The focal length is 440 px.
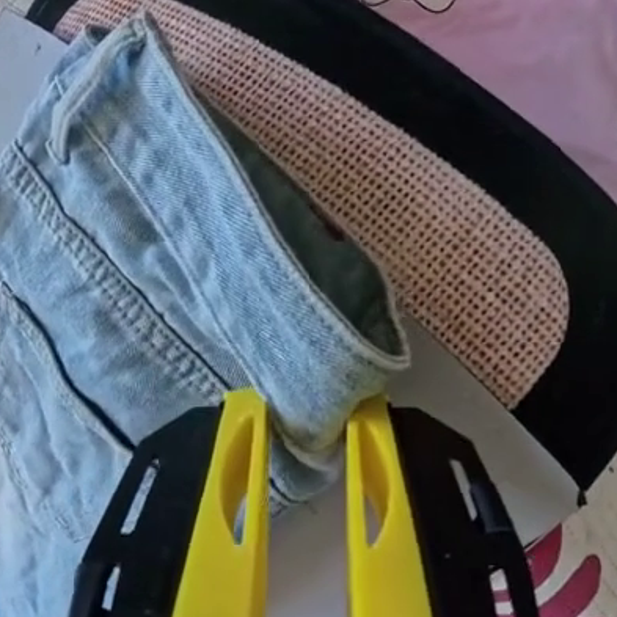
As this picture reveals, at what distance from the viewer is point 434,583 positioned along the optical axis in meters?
0.06

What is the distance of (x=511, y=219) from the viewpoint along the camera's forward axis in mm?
175

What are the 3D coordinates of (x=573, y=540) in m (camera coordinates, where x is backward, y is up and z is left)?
(-0.177, -0.110, -0.136)

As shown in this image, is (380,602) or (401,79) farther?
(401,79)

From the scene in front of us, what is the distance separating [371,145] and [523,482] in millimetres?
155

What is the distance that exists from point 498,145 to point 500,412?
0.370 ft

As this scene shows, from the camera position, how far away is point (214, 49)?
0.640 ft

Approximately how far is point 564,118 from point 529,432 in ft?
1.08

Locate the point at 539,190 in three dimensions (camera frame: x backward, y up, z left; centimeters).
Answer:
(-17.5, 5.4, -9.8)

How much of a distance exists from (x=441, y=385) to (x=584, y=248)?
89 mm

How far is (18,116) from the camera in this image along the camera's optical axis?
0.21 meters

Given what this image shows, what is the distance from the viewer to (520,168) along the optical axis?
17.7 cm

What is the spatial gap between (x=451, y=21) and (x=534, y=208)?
293 millimetres

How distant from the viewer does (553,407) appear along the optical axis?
16.7 cm

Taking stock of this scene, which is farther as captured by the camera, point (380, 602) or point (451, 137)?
point (451, 137)

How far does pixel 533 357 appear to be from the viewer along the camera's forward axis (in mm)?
168

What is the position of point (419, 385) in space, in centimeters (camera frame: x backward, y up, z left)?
(-16.7, -2.9, -4.4)

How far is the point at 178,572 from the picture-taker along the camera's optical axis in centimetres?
6.3

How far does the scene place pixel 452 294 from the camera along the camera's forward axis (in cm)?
17.6

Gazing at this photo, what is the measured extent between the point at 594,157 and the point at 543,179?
0.852 ft

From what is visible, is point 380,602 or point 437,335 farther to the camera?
point 437,335
